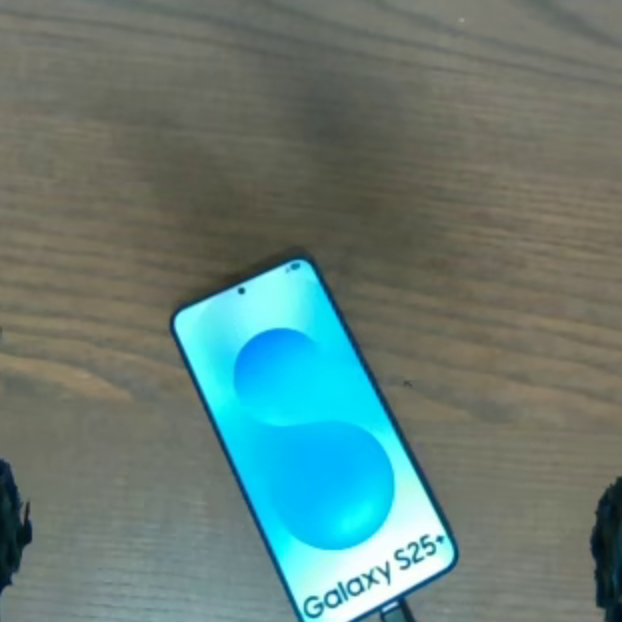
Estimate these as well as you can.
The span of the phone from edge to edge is 74 mm.
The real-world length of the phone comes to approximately 155 mm.
